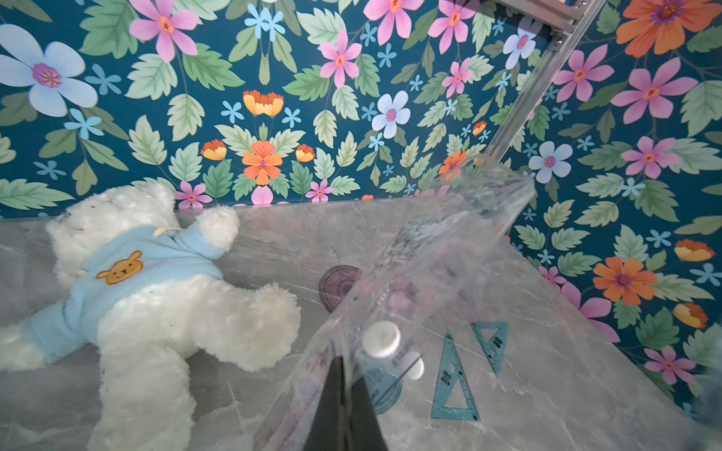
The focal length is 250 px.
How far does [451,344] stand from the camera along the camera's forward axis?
0.383m

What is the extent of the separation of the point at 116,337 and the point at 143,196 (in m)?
0.158

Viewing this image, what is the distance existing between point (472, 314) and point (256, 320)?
37.1 cm

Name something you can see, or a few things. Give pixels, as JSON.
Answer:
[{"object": "straight ruler", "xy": [301, 394]}]

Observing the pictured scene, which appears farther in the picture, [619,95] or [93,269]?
[619,95]

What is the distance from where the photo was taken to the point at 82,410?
0.235m

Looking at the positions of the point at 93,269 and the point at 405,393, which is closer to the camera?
the point at 93,269

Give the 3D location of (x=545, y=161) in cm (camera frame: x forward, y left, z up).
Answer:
(60.5, -47.2, 14.8)

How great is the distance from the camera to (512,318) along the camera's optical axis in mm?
453

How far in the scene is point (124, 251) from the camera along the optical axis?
255mm

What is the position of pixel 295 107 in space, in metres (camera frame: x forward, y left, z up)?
(0.432, 0.093, 0.192)

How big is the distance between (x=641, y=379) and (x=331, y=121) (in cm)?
68.5

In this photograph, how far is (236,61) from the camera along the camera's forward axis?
1.189ft

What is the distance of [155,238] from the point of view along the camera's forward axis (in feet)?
0.903

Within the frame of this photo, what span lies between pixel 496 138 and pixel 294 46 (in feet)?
1.836

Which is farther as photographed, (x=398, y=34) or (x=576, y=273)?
(x=576, y=273)

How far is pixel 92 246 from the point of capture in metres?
0.253

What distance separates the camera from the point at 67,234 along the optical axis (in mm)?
249
